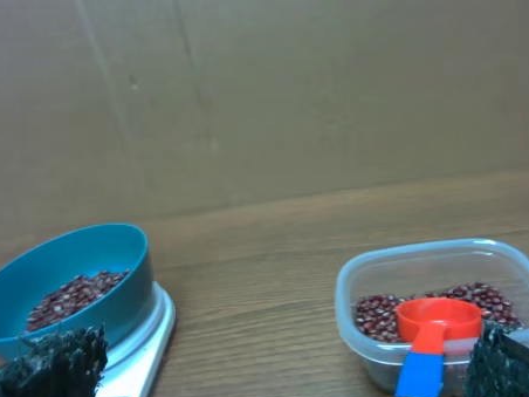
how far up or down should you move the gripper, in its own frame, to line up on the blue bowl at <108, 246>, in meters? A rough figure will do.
0.15 m down
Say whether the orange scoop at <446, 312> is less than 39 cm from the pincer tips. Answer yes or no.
yes
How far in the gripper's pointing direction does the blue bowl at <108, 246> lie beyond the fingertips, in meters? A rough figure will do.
0.31 m
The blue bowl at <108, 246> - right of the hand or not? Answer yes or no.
no
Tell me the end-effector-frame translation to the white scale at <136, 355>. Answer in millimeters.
148 mm to the left; 204 mm down; 196 mm forward
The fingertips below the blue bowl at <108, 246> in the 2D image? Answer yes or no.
yes
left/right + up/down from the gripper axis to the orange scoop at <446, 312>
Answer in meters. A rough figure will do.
0.12 m to the right; 0.13 m down
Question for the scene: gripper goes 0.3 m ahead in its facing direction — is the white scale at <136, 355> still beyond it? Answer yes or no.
no
